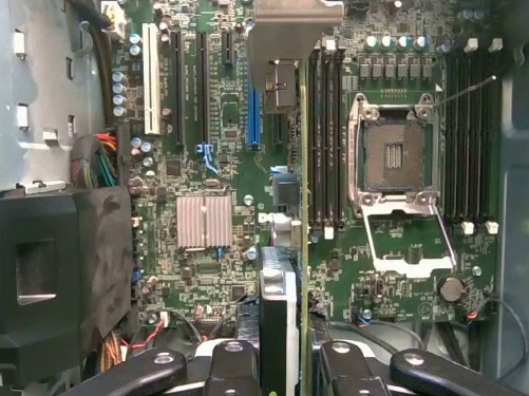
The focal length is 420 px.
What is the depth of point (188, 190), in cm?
34.5
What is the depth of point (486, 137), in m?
0.345
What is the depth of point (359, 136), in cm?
34.5
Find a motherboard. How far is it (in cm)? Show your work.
Location: (216, 163)
Endpoints: (131, 141), (497, 138)
Size in the image = sqrt((497 - 131)^2 + (141 - 138)^2) = 366 px
True size: about 30.4 cm
Distance = focal length * true size / size in the image = 420 * 30.4 / 366 = 34.9 cm
